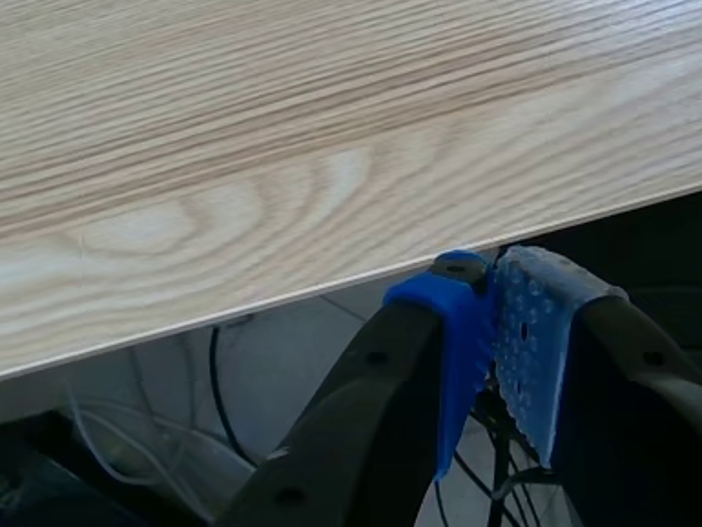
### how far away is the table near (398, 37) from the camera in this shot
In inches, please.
I'd say 7.7 in.

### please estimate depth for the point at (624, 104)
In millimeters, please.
Around 183 mm.

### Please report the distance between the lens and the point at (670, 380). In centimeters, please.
Close to 7.9 cm.

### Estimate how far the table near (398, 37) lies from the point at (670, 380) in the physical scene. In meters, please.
Looks like 0.141 m.

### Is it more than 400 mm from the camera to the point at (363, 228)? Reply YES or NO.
NO.

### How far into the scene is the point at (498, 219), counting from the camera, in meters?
Maybe 0.188 m.

